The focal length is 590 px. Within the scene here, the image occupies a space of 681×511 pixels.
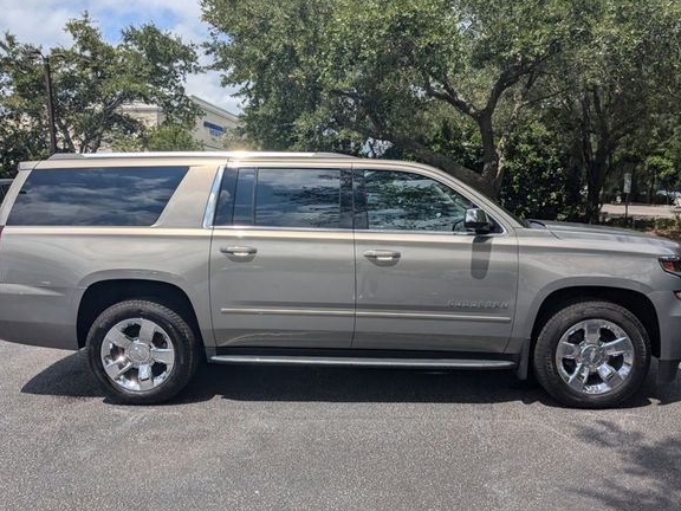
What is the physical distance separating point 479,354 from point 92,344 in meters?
2.92

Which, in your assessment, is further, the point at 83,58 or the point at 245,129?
the point at 83,58

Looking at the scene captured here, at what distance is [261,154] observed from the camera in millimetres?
4644

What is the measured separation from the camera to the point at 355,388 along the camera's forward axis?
15.8ft

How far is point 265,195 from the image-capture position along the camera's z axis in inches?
177

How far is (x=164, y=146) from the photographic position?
82.9ft

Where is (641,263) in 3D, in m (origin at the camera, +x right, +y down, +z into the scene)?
(2.17, 0.06, 4.25)

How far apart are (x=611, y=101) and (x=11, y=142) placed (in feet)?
75.7

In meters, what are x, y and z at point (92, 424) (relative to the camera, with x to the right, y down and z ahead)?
(-1.75, 1.19, 4.15)

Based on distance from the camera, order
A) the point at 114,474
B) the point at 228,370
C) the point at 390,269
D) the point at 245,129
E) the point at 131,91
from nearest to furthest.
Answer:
the point at 114,474 < the point at 390,269 < the point at 228,370 < the point at 245,129 < the point at 131,91

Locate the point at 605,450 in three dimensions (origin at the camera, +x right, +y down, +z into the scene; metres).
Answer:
(1.69, 1.24, 3.74)

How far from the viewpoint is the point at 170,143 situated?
85.2ft

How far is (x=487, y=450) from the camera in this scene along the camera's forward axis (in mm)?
3736

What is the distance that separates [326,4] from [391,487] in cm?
878

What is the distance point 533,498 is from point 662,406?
187cm

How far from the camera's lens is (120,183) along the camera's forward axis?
459 centimetres

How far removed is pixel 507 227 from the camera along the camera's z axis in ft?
14.4

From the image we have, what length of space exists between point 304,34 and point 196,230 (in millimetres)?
6594

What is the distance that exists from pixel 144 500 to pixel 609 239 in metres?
3.62

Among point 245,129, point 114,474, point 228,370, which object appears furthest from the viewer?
point 245,129

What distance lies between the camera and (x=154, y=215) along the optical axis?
4.50m

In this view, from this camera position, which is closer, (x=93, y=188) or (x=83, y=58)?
(x=93, y=188)
